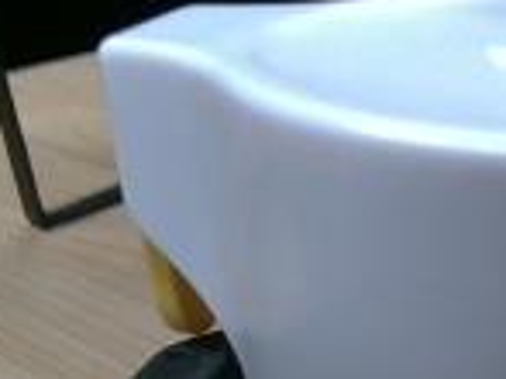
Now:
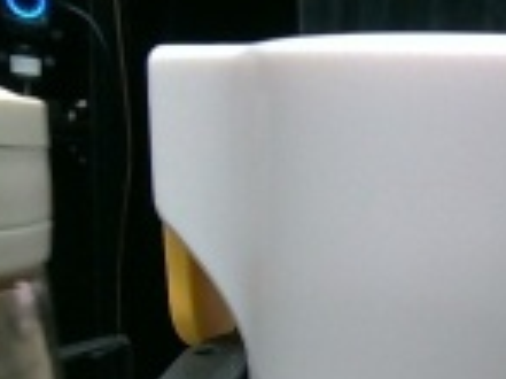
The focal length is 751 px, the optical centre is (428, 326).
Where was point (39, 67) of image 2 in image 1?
out of view
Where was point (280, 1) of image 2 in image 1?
out of view
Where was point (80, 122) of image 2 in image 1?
out of view
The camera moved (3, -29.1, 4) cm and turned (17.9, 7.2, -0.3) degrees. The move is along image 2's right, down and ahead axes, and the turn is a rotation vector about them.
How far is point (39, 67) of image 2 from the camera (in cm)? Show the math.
Same point in image 1: out of view, so can't triangulate
Depth by eye ≈ 117.0 cm
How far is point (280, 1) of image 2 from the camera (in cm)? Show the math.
Same point in image 1: out of view, so can't triangulate
Depth by eye ≈ 158.7 cm
